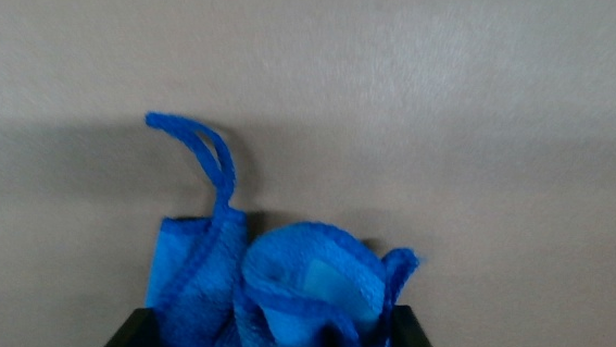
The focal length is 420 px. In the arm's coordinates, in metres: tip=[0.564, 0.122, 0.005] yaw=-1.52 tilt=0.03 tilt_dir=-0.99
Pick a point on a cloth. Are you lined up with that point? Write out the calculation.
Cloth: at (275, 324)
Going straight down, the gripper lands at: (273, 316)
Gap right in the image ≈ 0.002 m
Gap up in the image ≈ 0.015 m
Image right, in the arm's axes = (cos(yaw), sin(yaw)) = (cos(-1.52), sin(-1.52)) = (0.051, -0.999)
Image up, in the arm's axes = (-sin(yaw), cos(yaw)) = (0.999, 0.051)
Move = gap right × image right + gap up × image up = 0.002 × (0.051, -0.999) + 0.015 × (0.999, 0.051) = (0.015, -0.001) m
Goal = tip + move = (0.564, 0.122) + (0.015, -0.001) = (0.579, 0.121) m
Length of the move = √(0.015² + (-0.001)²) = 0.015 m
Lined up (within 0.02 m)? 0.015 < 0.02, so yes
